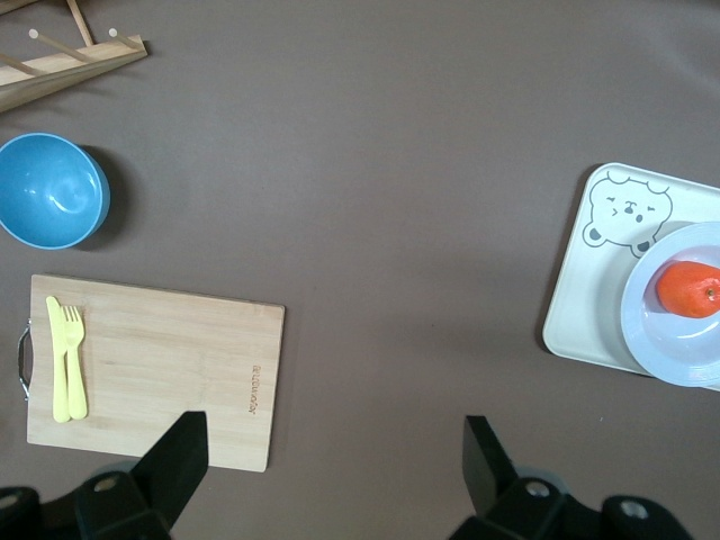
Looking through the camera, pixel x=177, y=341 is about 57.8 cm away.
When pixel x=185, y=422 and pixel x=642, y=331 are compared by camera distance, the farther is pixel x=642, y=331.
Measured from the camera, pixel x=611, y=203 is 58.0 cm away.
Going straight from pixel x=185, y=422 to pixel x=666, y=462 covers 74.0 cm.
The camera is separated from pixel x=666, y=462 by 63.4 cm.
